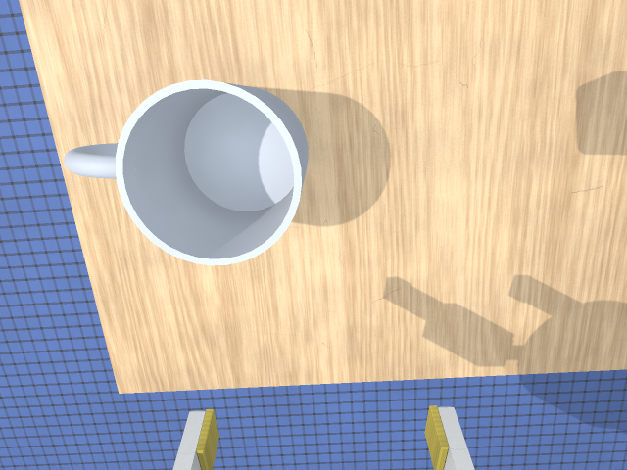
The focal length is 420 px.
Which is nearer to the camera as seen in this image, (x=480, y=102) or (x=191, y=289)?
(x=480, y=102)

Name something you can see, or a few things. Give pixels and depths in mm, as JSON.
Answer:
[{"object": "mug", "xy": [206, 169], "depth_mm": 242}]

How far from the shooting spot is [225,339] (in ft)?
0.922

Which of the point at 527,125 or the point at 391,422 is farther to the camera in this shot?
the point at 391,422

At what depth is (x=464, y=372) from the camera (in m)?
0.285

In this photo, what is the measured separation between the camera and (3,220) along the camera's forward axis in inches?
10.22

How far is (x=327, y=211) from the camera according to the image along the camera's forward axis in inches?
9.94

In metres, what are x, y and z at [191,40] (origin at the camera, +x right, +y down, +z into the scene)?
(-0.065, -0.104, 0.225)

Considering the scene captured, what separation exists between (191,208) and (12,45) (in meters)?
0.134

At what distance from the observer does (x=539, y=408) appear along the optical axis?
0.967 feet

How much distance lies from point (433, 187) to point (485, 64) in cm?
7.0

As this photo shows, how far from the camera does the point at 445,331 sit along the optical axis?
10.86 inches

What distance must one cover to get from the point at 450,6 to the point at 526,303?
18.1 cm

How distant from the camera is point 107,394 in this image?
298 mm

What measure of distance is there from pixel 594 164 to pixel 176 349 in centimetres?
28.1

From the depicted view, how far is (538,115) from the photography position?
23.3 centimetres

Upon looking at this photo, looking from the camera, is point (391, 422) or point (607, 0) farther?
point (391, 422)

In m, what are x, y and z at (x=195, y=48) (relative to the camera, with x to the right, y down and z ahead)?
(-0.063, -0.100, 0.226)
